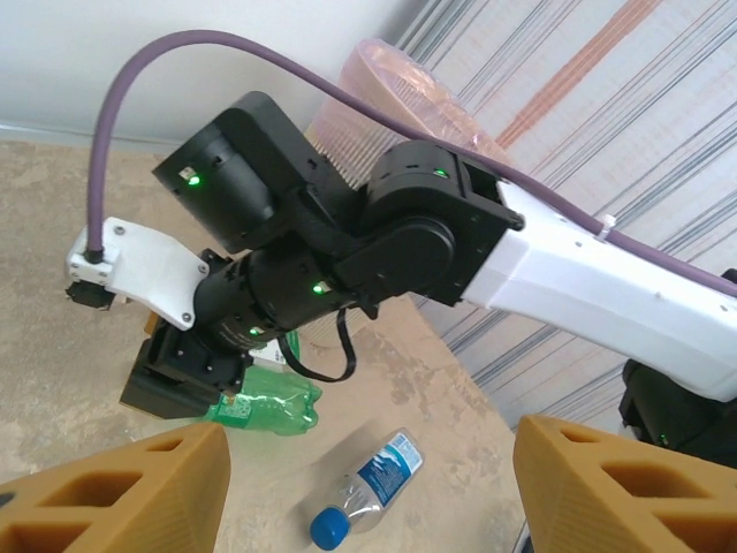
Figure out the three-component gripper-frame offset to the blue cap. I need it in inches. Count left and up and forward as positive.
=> [1.2, -11.7, 7.3]
